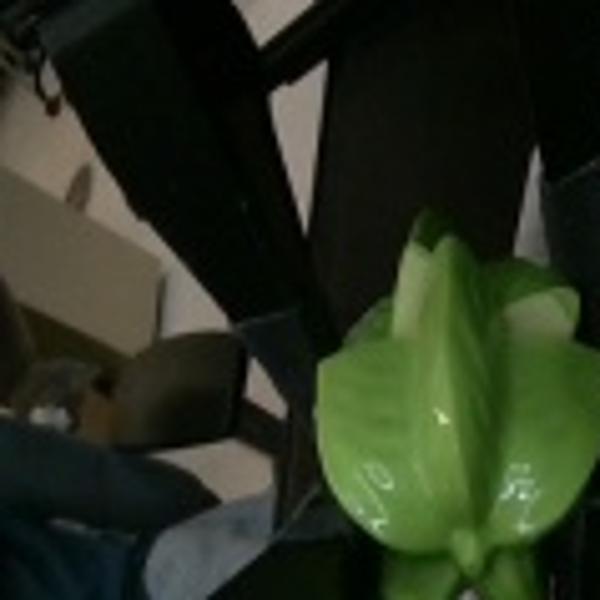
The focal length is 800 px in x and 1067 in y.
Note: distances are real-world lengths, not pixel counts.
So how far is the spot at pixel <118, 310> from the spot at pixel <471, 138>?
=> Just about 1329mm.
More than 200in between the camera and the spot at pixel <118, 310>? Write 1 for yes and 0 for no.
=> 0
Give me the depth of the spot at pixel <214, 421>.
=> Looks like 689mm.
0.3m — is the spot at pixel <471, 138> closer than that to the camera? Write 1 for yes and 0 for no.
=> 0
